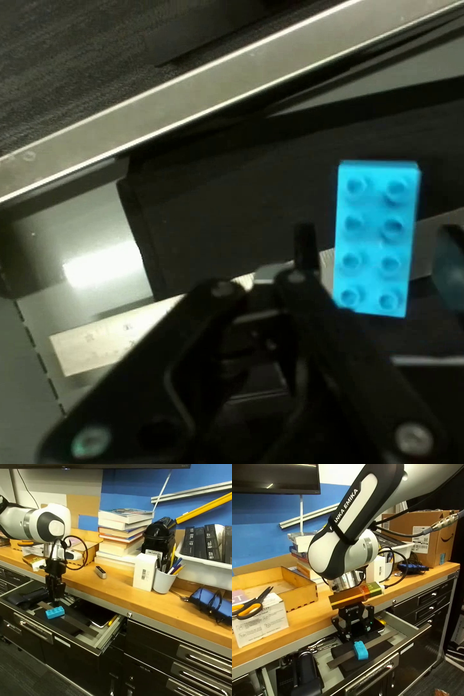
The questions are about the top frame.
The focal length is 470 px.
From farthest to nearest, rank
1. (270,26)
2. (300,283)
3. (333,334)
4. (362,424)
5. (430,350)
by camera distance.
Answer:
(270,26)
(430,350)
(300,283)
(333,334)
(362,424)

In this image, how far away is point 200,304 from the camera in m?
0.113

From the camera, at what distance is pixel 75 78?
1152mm

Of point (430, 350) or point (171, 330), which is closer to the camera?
point (171, 330)

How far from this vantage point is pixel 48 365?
0.443 m

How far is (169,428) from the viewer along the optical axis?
8.3cm

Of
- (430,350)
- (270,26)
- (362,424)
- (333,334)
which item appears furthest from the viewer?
(270,26)

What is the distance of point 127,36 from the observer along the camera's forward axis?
1.101 meters

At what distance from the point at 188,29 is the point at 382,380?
1.086m

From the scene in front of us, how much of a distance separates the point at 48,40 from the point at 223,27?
42.5cm

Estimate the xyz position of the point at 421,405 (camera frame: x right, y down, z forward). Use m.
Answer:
(0.029, 0.027, 0.069)

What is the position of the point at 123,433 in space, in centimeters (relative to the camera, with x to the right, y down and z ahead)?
(-1.7, 3.2, 7.9)

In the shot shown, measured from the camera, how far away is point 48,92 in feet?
3.860

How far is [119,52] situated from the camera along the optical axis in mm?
1111

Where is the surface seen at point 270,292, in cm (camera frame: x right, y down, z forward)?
(1.0, 1.6, 12.6)

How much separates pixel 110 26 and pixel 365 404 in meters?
1.186

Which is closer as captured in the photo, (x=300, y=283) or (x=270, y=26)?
(x=300, y=283)

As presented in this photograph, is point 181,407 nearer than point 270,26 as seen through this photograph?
Yes

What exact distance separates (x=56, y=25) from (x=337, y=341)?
124.3 centimetres

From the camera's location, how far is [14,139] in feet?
3.997

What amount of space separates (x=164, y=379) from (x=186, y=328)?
17mm

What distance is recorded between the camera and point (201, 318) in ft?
0.354

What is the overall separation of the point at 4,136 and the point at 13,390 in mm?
969
